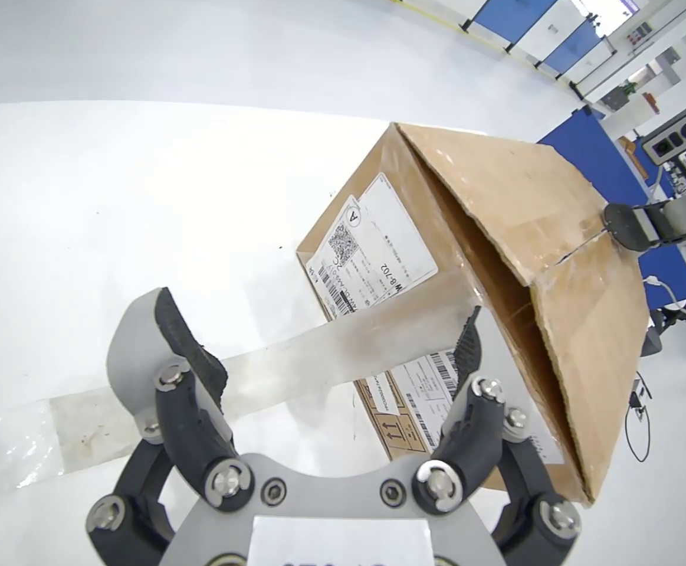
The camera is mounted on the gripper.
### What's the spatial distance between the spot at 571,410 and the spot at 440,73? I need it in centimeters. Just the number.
327.0

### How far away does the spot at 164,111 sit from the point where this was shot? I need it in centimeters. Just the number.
28.5

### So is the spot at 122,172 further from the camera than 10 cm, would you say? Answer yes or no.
Yes.

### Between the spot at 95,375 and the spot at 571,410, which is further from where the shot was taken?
spot at 95,375

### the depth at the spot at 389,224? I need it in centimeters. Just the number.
19.2

